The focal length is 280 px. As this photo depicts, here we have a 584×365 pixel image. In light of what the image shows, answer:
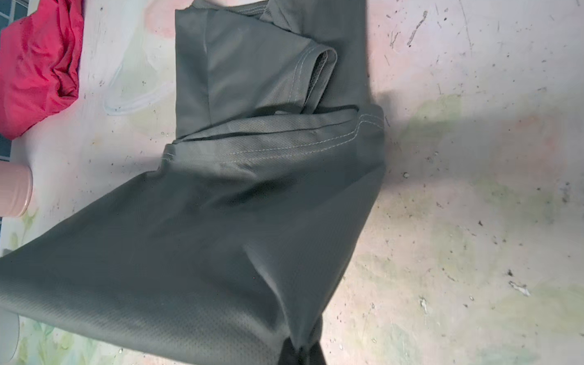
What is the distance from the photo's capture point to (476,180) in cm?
19.4

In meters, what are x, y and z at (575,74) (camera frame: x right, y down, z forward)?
(0.184, -0.066, 0.178)

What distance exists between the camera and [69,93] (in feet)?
1.49

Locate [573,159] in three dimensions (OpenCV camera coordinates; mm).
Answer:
(179, -14, 172)

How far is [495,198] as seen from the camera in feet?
0.62

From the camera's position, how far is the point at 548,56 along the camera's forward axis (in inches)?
7.32

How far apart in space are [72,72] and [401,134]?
51.6cm

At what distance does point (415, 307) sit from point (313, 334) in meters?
0.15

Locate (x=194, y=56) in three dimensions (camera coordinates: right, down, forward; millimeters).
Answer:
(-107, -129, 313)

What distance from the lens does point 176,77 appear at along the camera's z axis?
0.32 metres

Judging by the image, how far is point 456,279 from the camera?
19.1 cm

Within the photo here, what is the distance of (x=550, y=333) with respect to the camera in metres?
0.17

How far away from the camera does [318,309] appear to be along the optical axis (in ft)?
0.30

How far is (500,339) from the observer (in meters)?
0.18

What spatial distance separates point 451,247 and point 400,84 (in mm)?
125

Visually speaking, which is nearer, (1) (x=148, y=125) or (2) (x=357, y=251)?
(2) (x=357, y=251)

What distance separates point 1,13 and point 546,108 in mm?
919

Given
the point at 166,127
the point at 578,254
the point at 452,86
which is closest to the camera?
the point at 578,254

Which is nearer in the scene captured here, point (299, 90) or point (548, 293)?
point (548, 293)

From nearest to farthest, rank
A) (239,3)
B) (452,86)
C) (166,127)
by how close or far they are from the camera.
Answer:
(452,86)
(239,3)
(166,127)

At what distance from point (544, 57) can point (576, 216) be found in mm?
101

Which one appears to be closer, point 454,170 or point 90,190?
point 454,170

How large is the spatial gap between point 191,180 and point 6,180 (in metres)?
0.42
